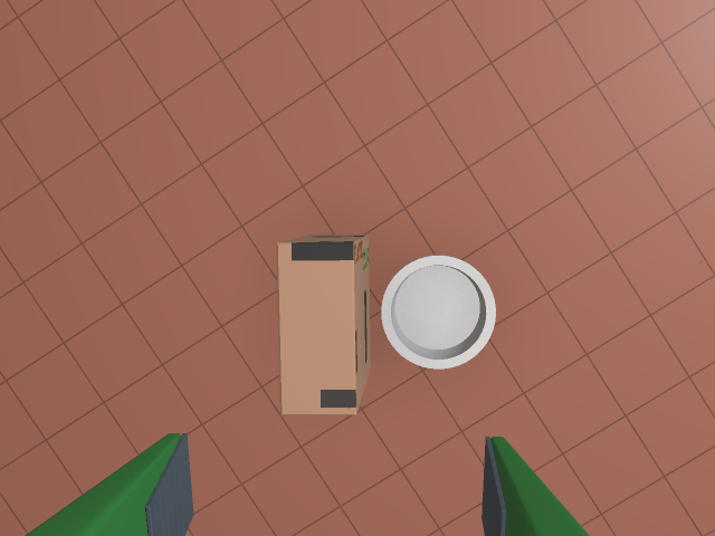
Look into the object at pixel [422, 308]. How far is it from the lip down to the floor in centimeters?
approximately 1.8 centimeters
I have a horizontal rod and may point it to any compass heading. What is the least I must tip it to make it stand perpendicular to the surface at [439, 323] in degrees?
approximately 90 degrees
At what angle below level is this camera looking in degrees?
approximately 84 degrees
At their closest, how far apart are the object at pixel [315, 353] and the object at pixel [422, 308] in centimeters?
approximately 0.7 centimeters
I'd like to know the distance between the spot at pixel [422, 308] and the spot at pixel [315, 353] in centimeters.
approximately 9.6 centimeters
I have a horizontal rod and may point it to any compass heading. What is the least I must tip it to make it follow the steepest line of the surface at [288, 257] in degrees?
approximately 0 degrees
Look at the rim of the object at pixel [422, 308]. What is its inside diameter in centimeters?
approximately 4.4 centimeters
